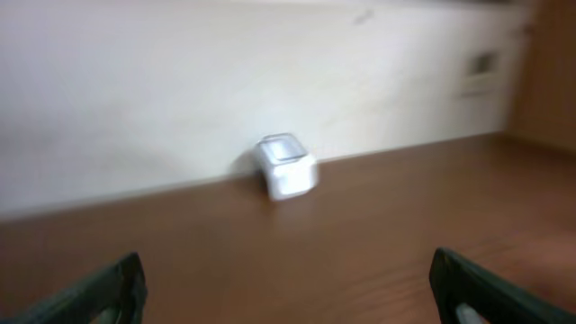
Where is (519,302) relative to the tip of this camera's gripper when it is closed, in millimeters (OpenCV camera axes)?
(50, -4, -34)

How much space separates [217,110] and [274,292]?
39.0 centimetres

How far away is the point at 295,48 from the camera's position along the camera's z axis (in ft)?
2.032

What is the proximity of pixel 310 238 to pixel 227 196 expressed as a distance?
19.7cm

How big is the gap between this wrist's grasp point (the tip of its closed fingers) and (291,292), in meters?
0.281

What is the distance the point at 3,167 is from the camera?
49.9 cm

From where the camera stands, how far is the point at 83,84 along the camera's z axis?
0.499 meters

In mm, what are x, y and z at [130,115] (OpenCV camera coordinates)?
(-299, -89, 545)

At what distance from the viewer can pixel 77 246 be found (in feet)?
1.384

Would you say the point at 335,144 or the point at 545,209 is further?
the point at 335,144

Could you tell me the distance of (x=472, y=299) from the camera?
7.2 cm

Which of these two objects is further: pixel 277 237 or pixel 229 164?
pixel 229 164

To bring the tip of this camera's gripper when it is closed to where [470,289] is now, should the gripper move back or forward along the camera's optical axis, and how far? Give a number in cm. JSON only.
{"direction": "back", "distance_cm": 2.3}

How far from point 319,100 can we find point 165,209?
1.333 feet

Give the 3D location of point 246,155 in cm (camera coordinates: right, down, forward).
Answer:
(-9.9, -1.8, 66.6)

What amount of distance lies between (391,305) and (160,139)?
497mm

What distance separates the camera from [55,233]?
1.471ft

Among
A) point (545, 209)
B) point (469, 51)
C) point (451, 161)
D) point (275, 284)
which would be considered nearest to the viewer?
point (275, 284)

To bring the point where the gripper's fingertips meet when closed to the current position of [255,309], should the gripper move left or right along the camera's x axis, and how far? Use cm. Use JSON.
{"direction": "left", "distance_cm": 3.8}

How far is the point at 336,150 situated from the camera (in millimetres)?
760

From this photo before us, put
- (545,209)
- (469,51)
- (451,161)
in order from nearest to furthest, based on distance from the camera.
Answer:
(545,209), (451,161), (469,51)

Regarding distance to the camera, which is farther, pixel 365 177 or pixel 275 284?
pixel 365 177

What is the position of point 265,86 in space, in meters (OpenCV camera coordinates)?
(-0.050, -0.163, 0.625)

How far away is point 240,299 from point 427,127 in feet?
2.435

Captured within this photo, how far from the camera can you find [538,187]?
0.610 m

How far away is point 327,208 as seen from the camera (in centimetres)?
52.6

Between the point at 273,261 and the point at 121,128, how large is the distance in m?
0.385
